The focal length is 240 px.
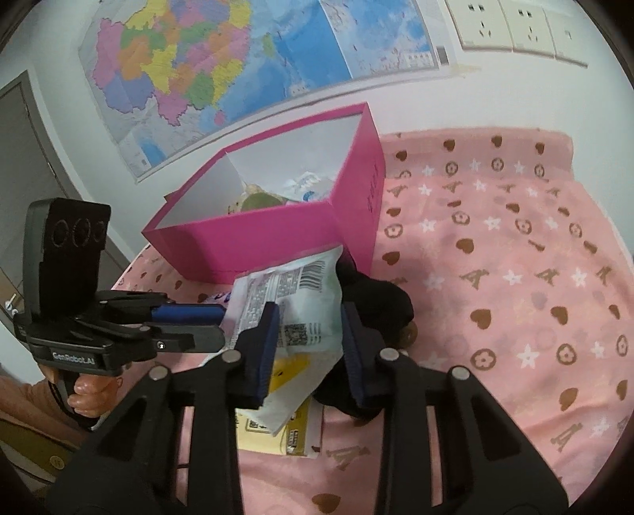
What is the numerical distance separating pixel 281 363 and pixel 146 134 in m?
0.698

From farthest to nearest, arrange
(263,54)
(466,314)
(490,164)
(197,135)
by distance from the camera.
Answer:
(197,135), (263,54), (490,164), (466,314)

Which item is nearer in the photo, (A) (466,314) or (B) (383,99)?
(A) (466,314)

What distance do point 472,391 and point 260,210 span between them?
0.167m

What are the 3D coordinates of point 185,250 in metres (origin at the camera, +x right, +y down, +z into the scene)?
(-0.148, 0.002, 0.270)

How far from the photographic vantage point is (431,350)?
15.1 cm

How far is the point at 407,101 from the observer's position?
29.1cm

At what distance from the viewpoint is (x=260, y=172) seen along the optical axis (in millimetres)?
450

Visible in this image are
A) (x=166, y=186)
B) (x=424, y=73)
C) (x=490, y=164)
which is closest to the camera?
(x=424, y=73)

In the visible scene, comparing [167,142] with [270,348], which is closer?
[270,348]

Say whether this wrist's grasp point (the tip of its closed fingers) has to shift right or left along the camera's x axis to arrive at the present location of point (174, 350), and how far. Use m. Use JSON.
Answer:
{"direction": "left", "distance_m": 0.075}

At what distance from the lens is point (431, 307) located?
0.177 metres

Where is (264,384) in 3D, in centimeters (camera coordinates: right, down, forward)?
(-1.4, 4.5, 7.1)

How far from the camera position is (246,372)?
2.77 inches

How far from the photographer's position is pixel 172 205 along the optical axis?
34.1 cm

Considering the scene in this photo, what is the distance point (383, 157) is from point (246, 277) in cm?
28.4

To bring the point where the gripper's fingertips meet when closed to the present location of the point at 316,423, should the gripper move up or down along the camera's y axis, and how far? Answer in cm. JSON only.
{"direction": "down", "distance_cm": 8.1}

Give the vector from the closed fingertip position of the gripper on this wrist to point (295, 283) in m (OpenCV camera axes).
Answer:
(-0.008, -0.017, 0.005)

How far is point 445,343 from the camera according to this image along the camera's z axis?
150 millimetres

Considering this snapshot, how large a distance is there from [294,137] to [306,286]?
0.319 m

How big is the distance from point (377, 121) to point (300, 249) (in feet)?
0.873

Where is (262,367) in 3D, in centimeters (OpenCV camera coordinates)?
(-1.5, 4.0, 7.4)

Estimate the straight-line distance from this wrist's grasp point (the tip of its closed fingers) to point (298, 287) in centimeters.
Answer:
1.7

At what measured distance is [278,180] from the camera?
17.73 inches

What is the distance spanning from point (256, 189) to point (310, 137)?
0.415 ft

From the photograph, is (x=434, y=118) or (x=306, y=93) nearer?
(x=434, y=118)

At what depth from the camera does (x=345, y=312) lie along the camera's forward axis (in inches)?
4.14
